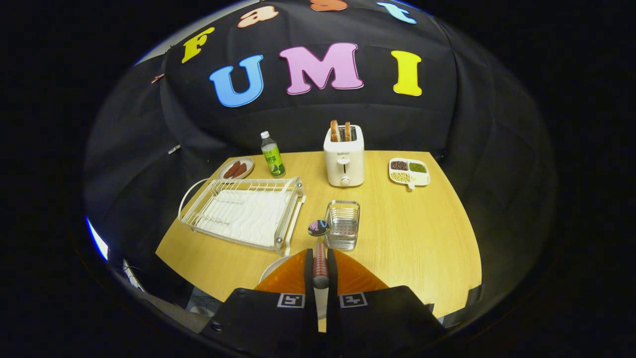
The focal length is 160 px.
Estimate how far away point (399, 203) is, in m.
0.45
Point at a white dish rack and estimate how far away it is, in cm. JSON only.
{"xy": [243, 211], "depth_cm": 49.9}
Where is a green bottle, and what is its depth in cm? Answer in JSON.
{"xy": [273, 154], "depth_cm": 55.9}
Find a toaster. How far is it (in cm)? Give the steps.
Pixel: (344, 155)
Opposite edges: (325, 156), (364, 155)
Span in pixels = sqrt((364 - 325)**2 + (156 - 155)**2) = 39 px
True span ~ 11.4 cm
Distance = focal length * true span / span in pixels = 160 * 11.4 / 39 = 46.8 cm
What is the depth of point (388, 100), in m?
0.61
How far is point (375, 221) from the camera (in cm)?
41.1
